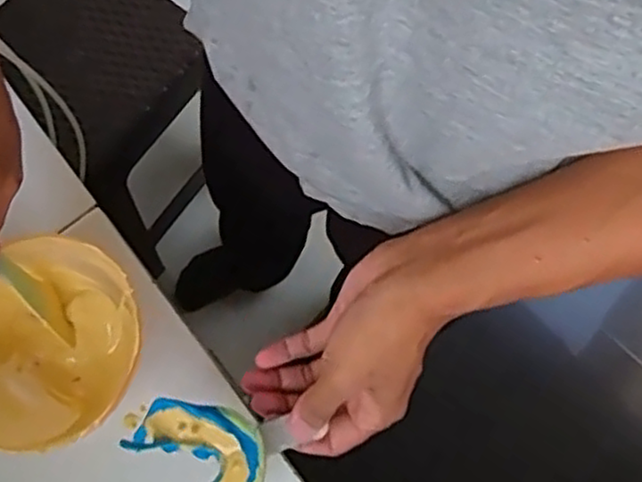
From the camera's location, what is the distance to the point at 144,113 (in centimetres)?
90.3

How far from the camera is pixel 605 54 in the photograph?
9.63 inches

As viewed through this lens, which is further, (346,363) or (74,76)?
(74,76)

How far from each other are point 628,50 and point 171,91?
2.460 ft

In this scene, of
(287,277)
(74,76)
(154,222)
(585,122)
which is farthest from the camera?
(287,277)

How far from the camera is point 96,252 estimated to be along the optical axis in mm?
406

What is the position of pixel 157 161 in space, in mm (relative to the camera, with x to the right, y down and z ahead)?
(-270, -131, 1121)

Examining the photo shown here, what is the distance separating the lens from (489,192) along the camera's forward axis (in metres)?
0.420

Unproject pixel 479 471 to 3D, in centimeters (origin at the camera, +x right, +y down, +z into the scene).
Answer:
(30.8, 46.0, 153.4)

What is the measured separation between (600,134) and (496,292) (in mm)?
108

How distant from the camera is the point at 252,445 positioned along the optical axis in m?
0.409

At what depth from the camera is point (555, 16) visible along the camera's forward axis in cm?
23.8

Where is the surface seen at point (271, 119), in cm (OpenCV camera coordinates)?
(-3.0, -7.2, 41.0)

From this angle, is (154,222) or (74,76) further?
(154,222)

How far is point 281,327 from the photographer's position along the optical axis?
4.193 ft

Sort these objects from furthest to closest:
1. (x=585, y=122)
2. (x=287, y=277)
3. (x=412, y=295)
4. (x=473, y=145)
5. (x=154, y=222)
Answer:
(x=287, y=277)
(x=154, y=222)
(x=412, y=295)
(x=473, y=145)
(x=585, y=122)

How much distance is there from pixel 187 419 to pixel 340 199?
160 mm

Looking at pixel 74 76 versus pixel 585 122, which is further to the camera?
pixel 74 76

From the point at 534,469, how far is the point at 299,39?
1354 mm

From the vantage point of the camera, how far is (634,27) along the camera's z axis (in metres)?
0.227

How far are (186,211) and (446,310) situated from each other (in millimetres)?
882

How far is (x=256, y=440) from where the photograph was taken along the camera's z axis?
0.412 m

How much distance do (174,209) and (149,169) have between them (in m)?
0.091
